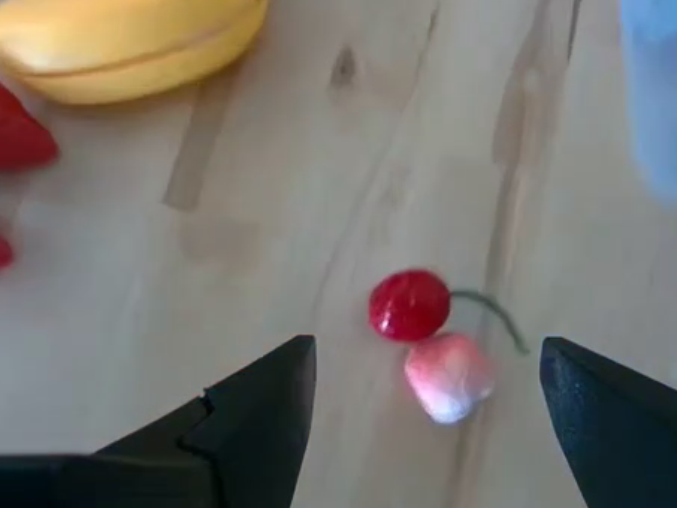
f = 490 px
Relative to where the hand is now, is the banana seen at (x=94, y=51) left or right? To grasp the banana seen at (x=94, y=51), the jaws have to slide left.
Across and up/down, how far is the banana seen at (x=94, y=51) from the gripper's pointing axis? To line the gripper up with the banana seen at (x=94, y=51) in its own frame, it should move 3.9 in left and 2.7 in up.
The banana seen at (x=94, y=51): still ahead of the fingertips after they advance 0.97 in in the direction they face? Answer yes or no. Yes
